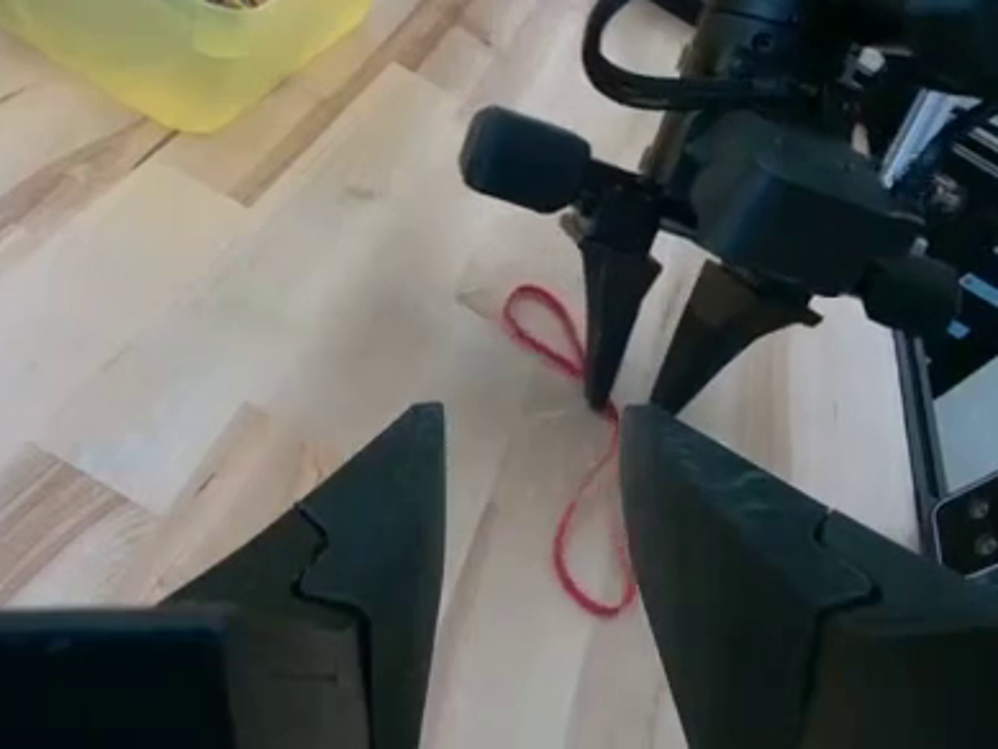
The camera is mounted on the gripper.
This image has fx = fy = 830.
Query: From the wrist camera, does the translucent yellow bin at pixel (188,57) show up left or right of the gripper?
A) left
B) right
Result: A
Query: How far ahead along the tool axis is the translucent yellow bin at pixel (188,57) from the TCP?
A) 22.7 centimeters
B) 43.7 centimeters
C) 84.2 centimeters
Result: A
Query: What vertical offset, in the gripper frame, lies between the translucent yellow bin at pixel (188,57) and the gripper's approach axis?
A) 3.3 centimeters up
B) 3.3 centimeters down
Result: A
